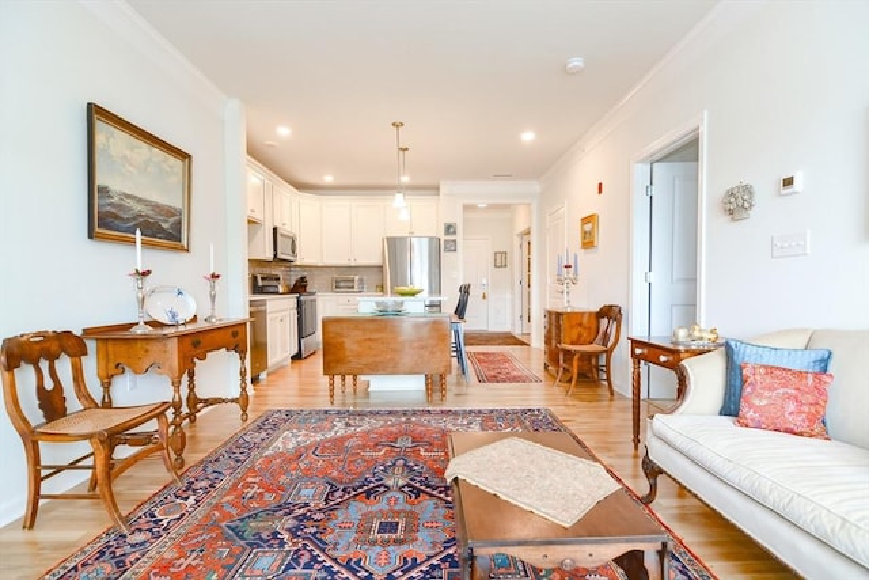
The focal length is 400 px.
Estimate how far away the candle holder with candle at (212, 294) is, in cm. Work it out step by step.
Edge pixels: (212, 271), (212, 322)
Physical size ≈ 36.2 cm
Apparent size = 322 - 271 = 51 px
Depth = focal length · physical size / apparent size = 400 · 36.2 / 51 = 283.9 cm
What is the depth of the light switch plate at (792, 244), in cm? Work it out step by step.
Edge pixels: (770, 246), (809, 242)
Physical size ≈ 18.4 cm
Apparent size = √((809 - 770)² + (246 - 242)²) = 39 px
Depth = focal length · physical size / apparent size = 400 · 18.4 / 39 = 188.7 cm
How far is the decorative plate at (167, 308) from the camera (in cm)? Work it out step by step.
Edge pixels: (144, 306), (196, 306)
Physical size ≈ 33.4 cm
Apparent size = 196 - 144 = 52 px
Depth = focal length · physical size / apparent size = 400 · 33.4 / 52 = 256.9 cm
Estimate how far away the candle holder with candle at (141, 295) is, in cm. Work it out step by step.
Edge pixels: (141, 268), (140, 332)
Physical size ≈ 35.0 cm
Apparent size = √((141 - 140)² + (332 - 268)²) = 64 px
Depth = focal length · physical size / apparent size = 400 · 35.0 / 64 = 218.8 cm
